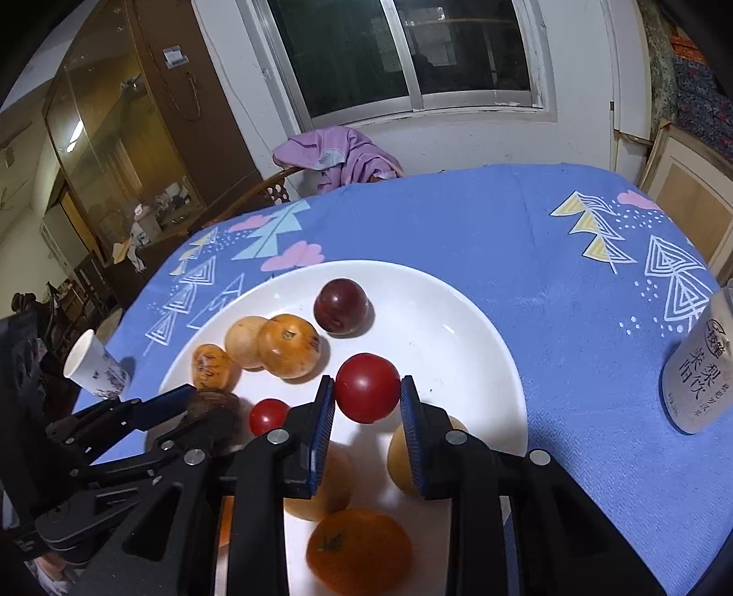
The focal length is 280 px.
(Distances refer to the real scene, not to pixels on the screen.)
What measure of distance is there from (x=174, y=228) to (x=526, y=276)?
1229mm

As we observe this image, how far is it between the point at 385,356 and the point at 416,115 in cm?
116.9

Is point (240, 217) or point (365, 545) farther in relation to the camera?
point (240, 217)

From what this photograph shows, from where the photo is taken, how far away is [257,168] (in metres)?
1.203

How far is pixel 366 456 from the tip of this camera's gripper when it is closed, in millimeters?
49

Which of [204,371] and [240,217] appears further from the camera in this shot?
[240,217]

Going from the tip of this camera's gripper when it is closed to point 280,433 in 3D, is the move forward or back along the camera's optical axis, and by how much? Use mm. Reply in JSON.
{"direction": "back", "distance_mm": 52}

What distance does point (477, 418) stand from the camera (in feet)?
0.444

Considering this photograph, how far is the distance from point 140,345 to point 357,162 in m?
0.773

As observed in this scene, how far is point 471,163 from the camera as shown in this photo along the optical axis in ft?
3.315

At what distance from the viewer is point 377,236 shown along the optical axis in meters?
0.299

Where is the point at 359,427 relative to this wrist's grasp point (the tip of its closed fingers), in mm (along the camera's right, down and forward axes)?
(-7, 32, 32)

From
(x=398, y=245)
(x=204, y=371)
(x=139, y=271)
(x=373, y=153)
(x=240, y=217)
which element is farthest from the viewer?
(x=139, y=271)

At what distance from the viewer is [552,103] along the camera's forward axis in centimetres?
71.1

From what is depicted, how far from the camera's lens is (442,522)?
0.108 metres

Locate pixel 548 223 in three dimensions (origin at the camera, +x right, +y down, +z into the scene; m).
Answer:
(0.191, -0.095, 0.245)

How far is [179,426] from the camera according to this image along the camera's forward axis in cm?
11.9

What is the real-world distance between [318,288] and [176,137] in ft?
3.447

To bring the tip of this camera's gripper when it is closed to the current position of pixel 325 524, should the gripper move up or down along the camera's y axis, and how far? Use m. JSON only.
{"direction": "down", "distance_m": 0.053}

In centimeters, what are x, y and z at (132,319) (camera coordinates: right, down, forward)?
(-40.9, 1.2, 36.3)

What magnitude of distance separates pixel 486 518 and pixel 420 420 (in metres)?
0.045

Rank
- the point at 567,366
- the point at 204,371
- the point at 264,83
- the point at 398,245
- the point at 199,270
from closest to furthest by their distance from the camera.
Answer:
the point at 567,366
the point at 204,371
the point at 398,245
the point at 199,270
the point at 264,83

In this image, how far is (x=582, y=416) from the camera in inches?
4.98

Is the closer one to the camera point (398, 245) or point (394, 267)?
point (394, 267)

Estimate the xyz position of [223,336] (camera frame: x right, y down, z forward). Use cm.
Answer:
(-12.8, 2.1, 22.5)

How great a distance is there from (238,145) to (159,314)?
1.095 meters

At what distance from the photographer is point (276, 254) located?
33.7 centimetres
